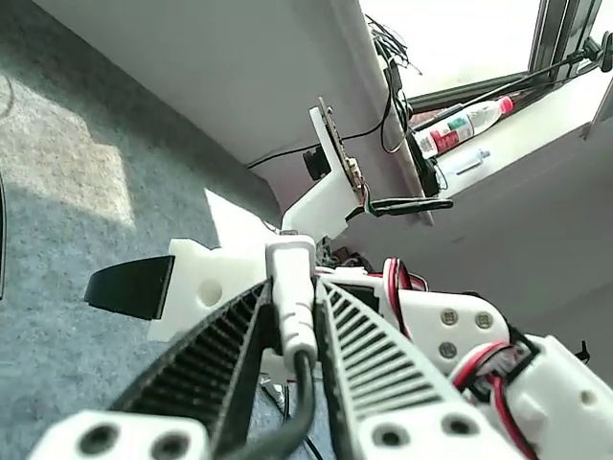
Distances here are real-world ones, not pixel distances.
Please give distance of the point at (346, 365) from the point at (7, 127). No need to be exact.
=> They're about 272 millimetres apart.
Please give distance of the point at (565, 286) from the point at (124, 418). No need to be exact.
=> They're about 1574 millimetres apart.
Please give distance of the point at (39, 28) from the point at (169, 18). No need to be exact.
=> They're about 160 millimetres apart.
Is the point at (124, 418) nearer than 44 millimetres to the camera or not? (yes/no)
=> No
What distance is the point at (39, 28) from the camera at? No need to be exact.
=> Looks like 360 millimetres.
For this image, is the point at (7, 127) less than 500 millimetres away from the camera? (yes/no)
=> Yes
What is the depth value of the point at (293, 70)? No need to be exact.
=> I'd estimate 632 millimetres.
